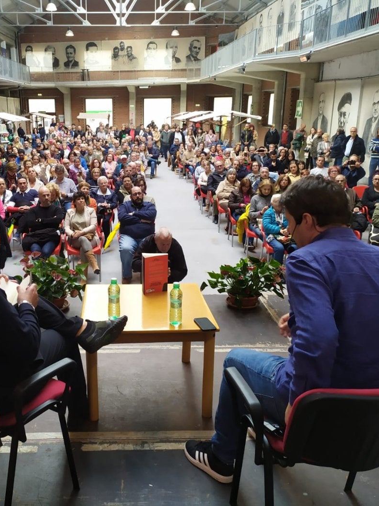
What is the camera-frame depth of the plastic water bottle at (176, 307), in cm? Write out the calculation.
Edge pixels: (176, 282), (175, 327)
True size across the line of sight ≈ 26.2 cm
Size in pixels = √((176 − 175)² + (327 − 282)²) = 45 px
Focal length ≈ 470 px
Depth = focal length × true size ÷ size in pixels = 470 × 26.2 ÷ 45 = 273.6 cm
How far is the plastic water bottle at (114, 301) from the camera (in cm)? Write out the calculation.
Edge pixels: (113, 277), (113, 320)
True size across the line of sight ≈ 25.8 cm
Size in pixels = 320 − 277 = 43 px
Depth = focal length × true size ÷ size in pixels = 470 × 25.8 ÷ 43 = 282.0 cm
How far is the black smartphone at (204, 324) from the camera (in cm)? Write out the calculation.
Edge pixels: (193, 319), (217, 329)
True size across the line of sight ≈ 13.8 cm
Size in pixels = √((217 − 193)² + (329 − 319)²) = 26 px
Depth = focal length × true size ÷ size in pixels = 470 × 13.8 ÷ 26 = 249.5 cm
